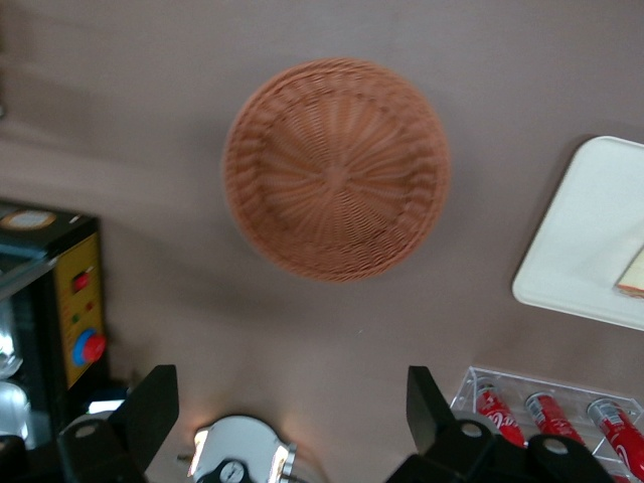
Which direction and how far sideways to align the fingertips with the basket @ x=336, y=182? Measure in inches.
1.2 in to the right.
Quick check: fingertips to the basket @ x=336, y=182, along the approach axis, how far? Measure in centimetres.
Roughly 40.7 cm.
